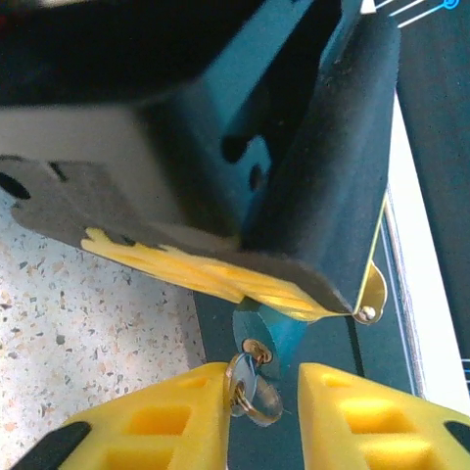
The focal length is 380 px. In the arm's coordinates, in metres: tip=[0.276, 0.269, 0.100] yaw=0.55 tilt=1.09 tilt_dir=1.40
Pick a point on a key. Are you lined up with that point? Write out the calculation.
Key: pixel (254, 397)
Spot straight below the gripper: (259, 381)
Offset right in the image ~ -0.001 m
Offset up in the image ~ -0.003 m
Image right, in the arm's axes = (cos(yaw), sin(yaw)) = (cos(0.55), sin(0.55)) = (0.853, 0.523)
Image up, in the arm's axes = (-sin(yaw), cos(yaw)) = (-0.523, 0.853)
Move = offset right * image right + offset up * image up = -0.001 * (0.853, 0.523) + (-0.003) * (-0.523, 0.853) = (0.001, -0.003) m
Goal = tip + move = (0.276, 0.269) + (0.001, -0.003) = (0.277, 0.266) m
Length of the move = sqrt(0.001**2 + (-0.003)**2) = 0.003 m
Lined up (within 0.02 m)? 0.003 < 0.02, so yes
